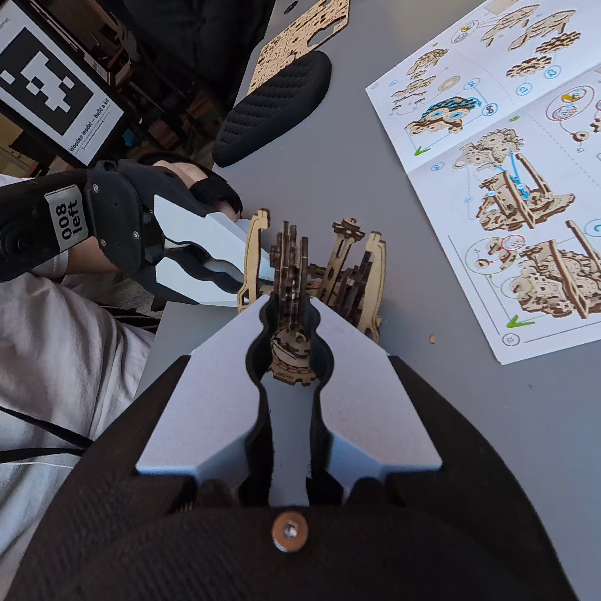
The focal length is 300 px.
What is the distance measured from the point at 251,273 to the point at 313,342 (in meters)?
0.065

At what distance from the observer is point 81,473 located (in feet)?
0.196

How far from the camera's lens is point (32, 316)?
32.2cm

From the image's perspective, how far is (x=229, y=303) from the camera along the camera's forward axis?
0.672ft

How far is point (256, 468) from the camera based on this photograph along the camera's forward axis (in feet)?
0.570

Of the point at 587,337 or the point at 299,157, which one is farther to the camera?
the point at 299,157

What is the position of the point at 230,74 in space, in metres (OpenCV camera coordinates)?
(-0.228, -0.723, 1.031)

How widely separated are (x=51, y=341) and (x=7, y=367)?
4.6 cm

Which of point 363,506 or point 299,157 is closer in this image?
point 363,506

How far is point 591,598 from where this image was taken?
0.297 feet

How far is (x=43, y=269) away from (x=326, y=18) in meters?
0.524

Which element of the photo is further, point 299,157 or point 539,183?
point 299,157

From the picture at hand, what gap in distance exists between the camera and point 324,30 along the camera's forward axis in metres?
0.466

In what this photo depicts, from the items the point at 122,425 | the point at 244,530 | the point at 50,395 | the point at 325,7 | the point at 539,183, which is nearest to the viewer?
the point at 244,530

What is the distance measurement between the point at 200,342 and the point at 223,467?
0.220 metres

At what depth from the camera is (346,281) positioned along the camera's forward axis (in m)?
0.159

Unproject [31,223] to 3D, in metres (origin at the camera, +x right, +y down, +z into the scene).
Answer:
(-0.159, -0.045, 0.180)

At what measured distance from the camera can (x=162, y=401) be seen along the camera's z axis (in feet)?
0.251

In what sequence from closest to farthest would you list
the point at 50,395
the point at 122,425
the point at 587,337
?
the point at 122,425
the point at 587,337
the point at 50,395

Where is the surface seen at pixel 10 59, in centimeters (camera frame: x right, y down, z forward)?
(-62.6, -51.6, 68.0)

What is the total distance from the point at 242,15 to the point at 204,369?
3.708 feet

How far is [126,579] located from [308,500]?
0.427 ft

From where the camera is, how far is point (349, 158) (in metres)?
0.279
